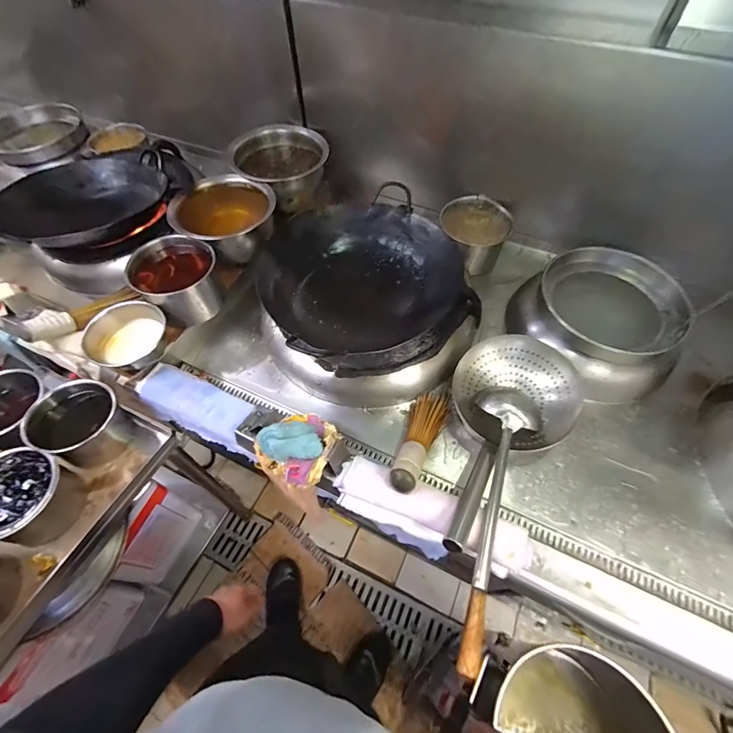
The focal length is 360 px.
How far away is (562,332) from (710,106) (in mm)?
575

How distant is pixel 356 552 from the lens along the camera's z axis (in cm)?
133.8

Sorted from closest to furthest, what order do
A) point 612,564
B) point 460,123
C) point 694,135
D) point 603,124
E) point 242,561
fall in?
1. point 612,564
2. point 694,135
3. point 603,124
4. point 460,123
5. point 242,561

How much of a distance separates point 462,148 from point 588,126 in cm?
36.4

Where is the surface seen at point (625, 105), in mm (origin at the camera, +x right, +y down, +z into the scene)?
(650, -655, 912)

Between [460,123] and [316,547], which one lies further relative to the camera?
[316,547]

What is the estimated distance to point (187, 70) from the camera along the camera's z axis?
1496 millimetres

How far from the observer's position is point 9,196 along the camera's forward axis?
40.81 inches

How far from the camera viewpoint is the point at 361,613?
1.246m

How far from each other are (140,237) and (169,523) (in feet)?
2.810

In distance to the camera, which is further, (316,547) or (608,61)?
(316,547)

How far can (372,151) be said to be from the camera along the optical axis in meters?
1.302

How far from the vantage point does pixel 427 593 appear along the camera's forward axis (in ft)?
4.126

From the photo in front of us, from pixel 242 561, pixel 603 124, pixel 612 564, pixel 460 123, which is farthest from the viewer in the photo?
pixel 242 561

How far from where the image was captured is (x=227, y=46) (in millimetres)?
1490

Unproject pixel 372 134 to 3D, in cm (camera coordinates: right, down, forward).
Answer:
(1.9, -80.7, 126.7)

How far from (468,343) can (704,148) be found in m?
0.699

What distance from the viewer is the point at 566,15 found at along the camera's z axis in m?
0.881

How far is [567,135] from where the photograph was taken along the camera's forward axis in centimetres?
102.4

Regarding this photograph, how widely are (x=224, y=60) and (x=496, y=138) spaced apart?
121.7 cm

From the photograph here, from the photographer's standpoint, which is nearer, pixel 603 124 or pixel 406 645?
pixel 603 124

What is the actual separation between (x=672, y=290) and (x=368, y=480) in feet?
2.569

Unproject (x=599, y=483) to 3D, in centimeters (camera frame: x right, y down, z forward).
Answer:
(48.2, 24.3, 75.2)
